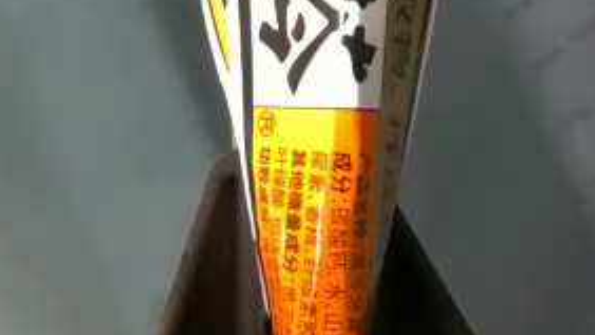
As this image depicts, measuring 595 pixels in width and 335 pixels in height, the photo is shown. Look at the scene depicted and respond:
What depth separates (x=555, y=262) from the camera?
11.43 inches

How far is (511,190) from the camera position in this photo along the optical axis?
0.30m

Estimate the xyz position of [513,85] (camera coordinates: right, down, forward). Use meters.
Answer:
(0.095, -0.036, 0.315)

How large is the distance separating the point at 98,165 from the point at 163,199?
0.03 meters

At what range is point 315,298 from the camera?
0.246 feet

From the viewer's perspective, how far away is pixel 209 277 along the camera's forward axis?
91mm

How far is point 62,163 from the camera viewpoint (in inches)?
9.49

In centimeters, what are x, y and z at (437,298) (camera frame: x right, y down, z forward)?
(1.8, 1.7, 9.2)

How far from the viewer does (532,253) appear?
0.948ft

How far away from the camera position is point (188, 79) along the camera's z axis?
0.884 ft

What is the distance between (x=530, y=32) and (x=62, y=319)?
0.732 ft

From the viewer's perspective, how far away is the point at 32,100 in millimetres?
246

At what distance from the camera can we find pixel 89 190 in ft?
0.79

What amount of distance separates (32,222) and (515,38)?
0.22m

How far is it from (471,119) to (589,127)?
0.154ft

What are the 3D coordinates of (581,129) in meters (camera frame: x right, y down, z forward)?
(0.118, -0.015, 0.297)
